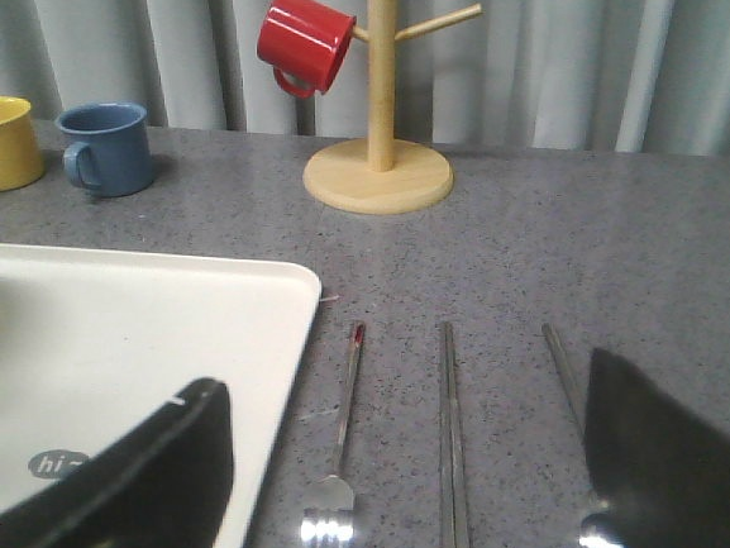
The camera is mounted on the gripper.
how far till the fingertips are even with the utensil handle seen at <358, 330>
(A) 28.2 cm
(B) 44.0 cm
A
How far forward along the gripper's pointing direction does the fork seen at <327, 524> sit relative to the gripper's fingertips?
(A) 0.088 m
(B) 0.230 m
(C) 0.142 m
C
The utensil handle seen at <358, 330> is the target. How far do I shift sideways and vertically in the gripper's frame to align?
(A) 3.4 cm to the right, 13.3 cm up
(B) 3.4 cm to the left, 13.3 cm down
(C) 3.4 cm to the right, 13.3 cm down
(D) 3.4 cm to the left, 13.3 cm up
B
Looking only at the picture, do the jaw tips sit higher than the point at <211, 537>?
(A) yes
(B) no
A
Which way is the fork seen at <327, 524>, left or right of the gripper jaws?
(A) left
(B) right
A
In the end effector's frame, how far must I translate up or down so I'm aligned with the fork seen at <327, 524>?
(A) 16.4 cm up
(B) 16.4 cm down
B
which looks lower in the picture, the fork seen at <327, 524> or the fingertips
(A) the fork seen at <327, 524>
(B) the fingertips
A
